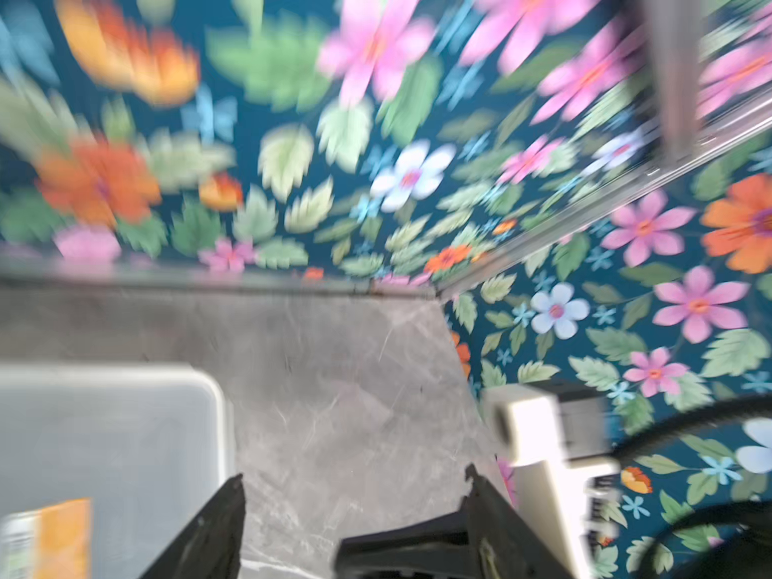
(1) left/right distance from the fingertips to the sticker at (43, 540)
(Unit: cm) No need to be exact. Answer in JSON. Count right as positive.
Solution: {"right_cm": -20}
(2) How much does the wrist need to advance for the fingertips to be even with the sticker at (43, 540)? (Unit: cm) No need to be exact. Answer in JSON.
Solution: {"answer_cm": 6}
